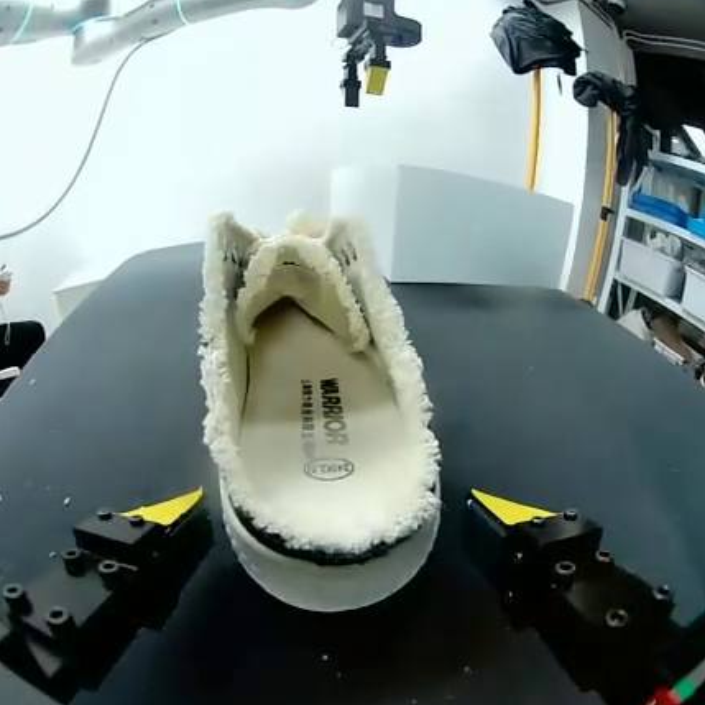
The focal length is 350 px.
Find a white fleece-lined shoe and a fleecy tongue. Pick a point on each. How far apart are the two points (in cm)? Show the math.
White fleece-lined shoe: at (322, 444), depth ≈ 12.9 cm
Fleecy tongue: at (293, 268), depth ≈ 15.2 cm
Difference across the image ≈ 7.7 cm
Depth difference = 15.2 − 12.9 = 2.3 cm
Straight-line distance = √(difference across the image² + depth difference²) = √(7.7² + 2.3²) = 8.0 cm
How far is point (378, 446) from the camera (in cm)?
12.6
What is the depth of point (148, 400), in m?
0.185
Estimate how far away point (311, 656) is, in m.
0.080
